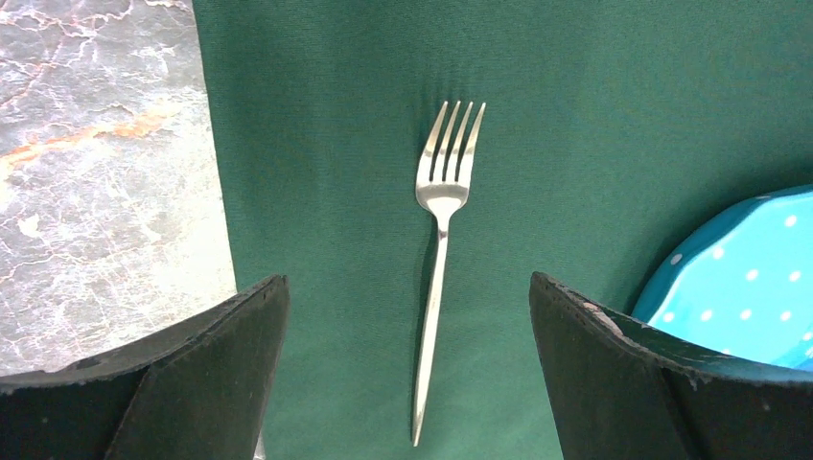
would 0.04m of forward travel leave the gripper short of the fork
Return a boolean.
True
Is the gripper more to the left than the fork is? Return a boolean.
True
